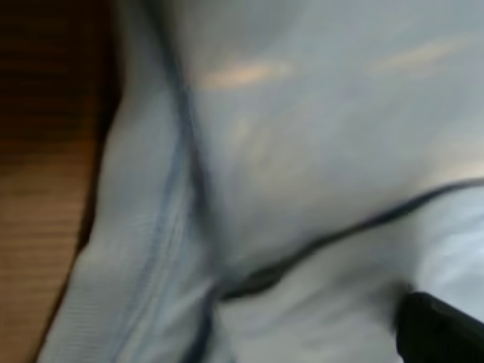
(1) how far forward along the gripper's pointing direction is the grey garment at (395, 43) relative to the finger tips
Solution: 14 mm
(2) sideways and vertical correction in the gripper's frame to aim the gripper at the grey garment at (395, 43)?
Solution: 39 mm right; 55 mm up
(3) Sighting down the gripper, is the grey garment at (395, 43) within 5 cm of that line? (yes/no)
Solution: No
